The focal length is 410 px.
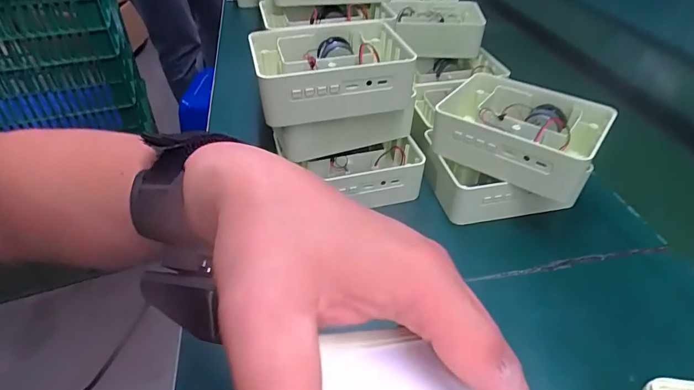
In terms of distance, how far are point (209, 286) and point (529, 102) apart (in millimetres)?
362

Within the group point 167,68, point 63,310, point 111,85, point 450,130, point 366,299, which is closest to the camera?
point 366,299

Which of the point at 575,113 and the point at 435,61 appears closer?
the point at 575,113

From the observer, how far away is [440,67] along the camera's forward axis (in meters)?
0.602

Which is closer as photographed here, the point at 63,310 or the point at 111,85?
the point at 111,85

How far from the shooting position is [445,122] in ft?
1.275

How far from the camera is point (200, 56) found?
153.9 centimetres

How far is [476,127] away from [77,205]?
1.003ft

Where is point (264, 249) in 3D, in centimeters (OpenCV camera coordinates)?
(-2.6, 1.7, 12.9)

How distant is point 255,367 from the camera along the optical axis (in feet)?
0.359

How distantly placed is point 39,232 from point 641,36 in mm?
1510

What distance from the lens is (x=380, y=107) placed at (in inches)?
14.90

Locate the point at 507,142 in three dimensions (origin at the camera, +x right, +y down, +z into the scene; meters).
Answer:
(0.139, -0.046, 0.357)

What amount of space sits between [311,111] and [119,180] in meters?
0.190

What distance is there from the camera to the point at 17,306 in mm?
1106

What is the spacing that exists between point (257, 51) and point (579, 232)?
1.189ft

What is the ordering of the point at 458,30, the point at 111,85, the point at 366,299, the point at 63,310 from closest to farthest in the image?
1. the point at 366,299
2. the point at 458,30
3. the point at 111,85
4. the point at 63,310

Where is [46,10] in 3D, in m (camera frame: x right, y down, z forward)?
(-0.606, -0.371, 0.829)

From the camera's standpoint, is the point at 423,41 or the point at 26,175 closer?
the point at 26,175

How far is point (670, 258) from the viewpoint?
1.187 ft

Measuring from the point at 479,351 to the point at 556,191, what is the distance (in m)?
0.258

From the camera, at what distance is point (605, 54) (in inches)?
49.61

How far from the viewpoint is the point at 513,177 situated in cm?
37.2
